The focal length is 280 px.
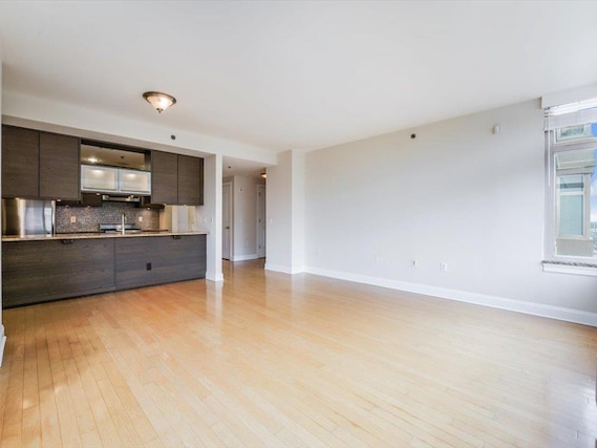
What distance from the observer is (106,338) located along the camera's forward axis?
2.66 meters

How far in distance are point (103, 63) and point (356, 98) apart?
2.76 meters

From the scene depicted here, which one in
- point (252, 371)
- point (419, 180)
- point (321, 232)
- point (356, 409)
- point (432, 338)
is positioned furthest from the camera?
point (321, 232)

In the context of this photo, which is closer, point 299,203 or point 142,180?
point 142,180

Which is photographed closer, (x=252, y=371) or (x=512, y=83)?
(x=252, y=371)

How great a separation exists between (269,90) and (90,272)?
12.1 ft

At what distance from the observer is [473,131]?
4.07 m

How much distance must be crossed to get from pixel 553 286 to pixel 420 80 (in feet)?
9.58

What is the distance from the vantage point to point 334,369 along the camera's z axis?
87.2 inches

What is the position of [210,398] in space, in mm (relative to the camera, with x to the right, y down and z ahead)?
(-579, 1138, 1812)

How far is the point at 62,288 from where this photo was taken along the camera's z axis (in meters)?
3.83

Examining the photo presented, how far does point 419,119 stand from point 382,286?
9.14 feet

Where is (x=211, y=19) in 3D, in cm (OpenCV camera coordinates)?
(-66, -155, 210)

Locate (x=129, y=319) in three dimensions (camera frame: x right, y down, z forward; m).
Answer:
(-1.96, 1.11, 3.18)

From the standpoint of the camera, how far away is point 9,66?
269cm

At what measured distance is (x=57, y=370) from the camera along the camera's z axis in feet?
6.82

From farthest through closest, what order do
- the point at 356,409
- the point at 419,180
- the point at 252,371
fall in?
the point at 419,180, the point at 252,371, the point at 356,409

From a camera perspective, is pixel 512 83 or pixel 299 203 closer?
pixel 512 83

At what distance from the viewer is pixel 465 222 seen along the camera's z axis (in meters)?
4.16

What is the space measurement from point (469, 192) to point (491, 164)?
45 centimetres

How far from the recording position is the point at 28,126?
3617mm

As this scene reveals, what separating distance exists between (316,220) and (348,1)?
14.4 ft

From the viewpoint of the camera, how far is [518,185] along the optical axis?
3712 millimetres
